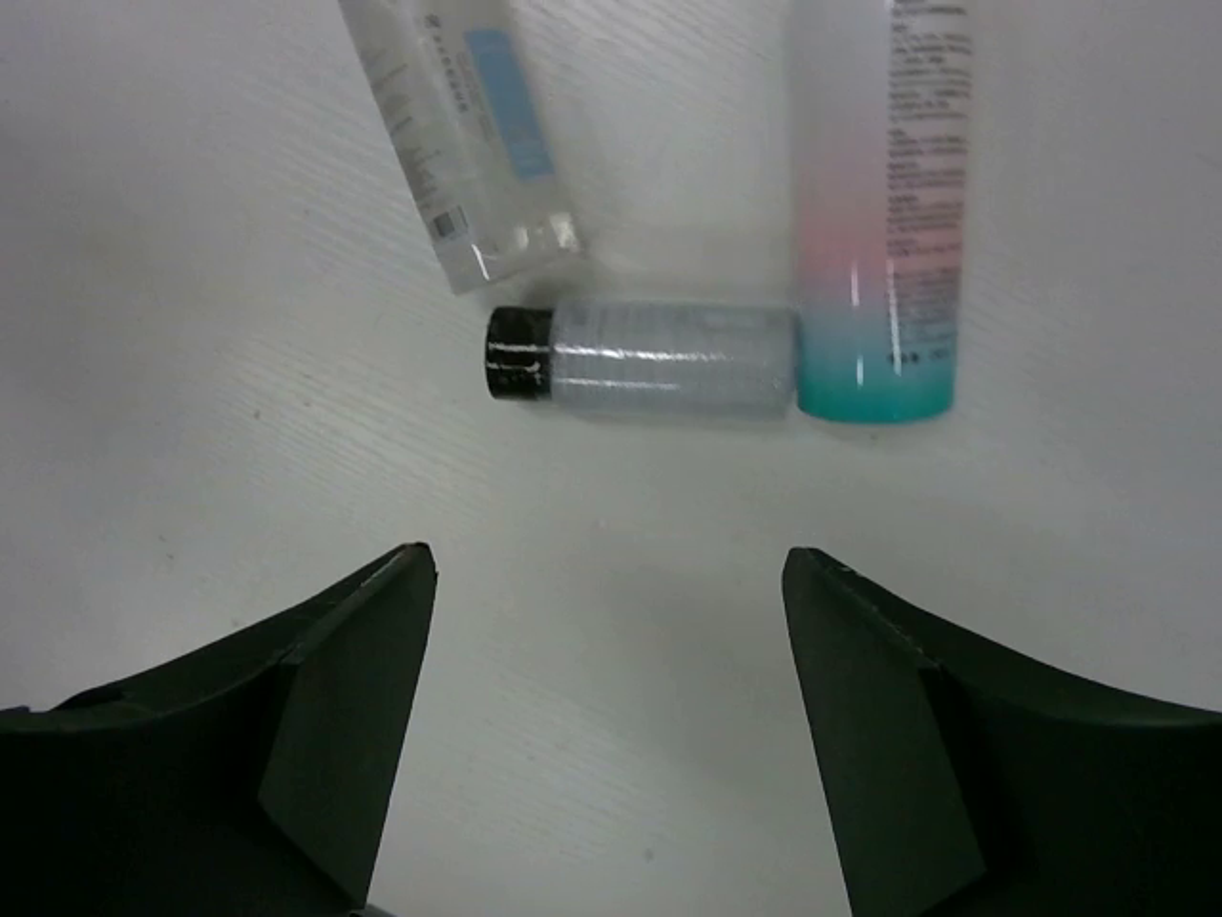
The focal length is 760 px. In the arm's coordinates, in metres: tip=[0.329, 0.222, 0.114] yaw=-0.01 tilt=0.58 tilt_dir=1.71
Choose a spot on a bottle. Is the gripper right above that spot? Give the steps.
Bottle: pixel (881, 71)
Where the gripper would land: (641, 426)
Offset right in the image: about 0.059 m
Offset up in the image: about 0.100 m
Image right, in the arm's axes = (cos(yaw), sin(yaw)) = (cos(-0.01), sin(-0.01)) = (1.000, -0.010)
Image up, in the arm's axes = (-sin(yaw), cos(yaw)) = (0.010, 1.000)
Move = offset right * image right + offset up * image up = 0.059 * (1.000, -0.010) + 0.100 * (0.010, 1.000) = (0.060, 0.099) m
Goal = tip + move = (0.329, 0.222) + (0.060, 0.099) = (0.389, 0.321) m
Distance to move = sqrt(0.060^2 + 0.099^2) = 0.116 m
Lined up (within 0.02 m)? 0.116 >= 0.02, so no
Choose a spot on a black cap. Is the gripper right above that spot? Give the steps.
Black cap: pixel (516, 344)
Where the gripper would land: (641, 426)
Offset right in the image: about -0.035 m
Offset up in the image: about 0.032 m
Image right, in the arm's axes = (cos(yaw), sin(yaw)) = (cos(-0.01), sin(-0.01)) = (1.000, -0.010)
Image up, in the arm's axes = (-sin(yaw), cos(yaw)) = (0.010, 1.000)
Move = offset right * image right + offset up * image up = -0.035 * (1.000, -0.010) + 0.032 * (0.010, 1.000) = (-0.035, 0.032) m
Goal = tip + move = (0.329, 0.222) + (-0.035, 0.032) = (0.294, 0.254) m
Distance to move = sqrt((-0.035)^2 + 0.032^2) = 0.047 m
Lined up (within 0.02 m)? 0.047 >= 0.02, so no
